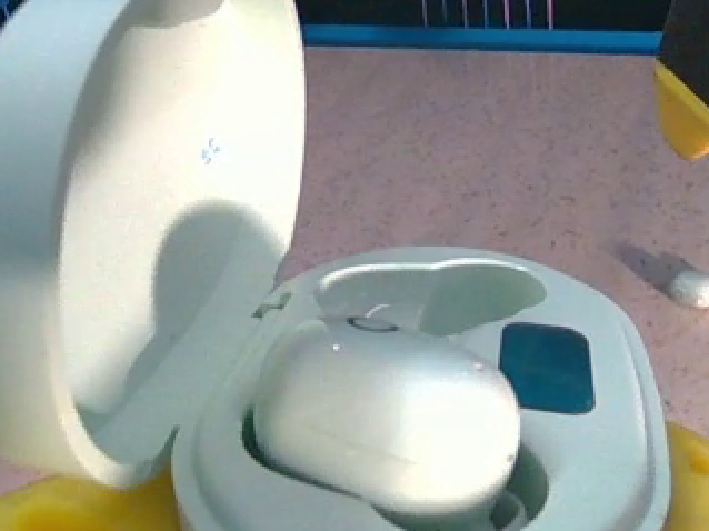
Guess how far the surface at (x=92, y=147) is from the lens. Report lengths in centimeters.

7.3 cm.

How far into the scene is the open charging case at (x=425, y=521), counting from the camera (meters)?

0.063 m.

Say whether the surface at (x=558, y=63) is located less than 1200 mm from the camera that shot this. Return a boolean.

True

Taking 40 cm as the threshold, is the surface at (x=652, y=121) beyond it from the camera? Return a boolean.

True

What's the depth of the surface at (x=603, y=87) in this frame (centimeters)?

57.0 cm.

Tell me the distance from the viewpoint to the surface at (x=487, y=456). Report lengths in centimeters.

6.4 cm.

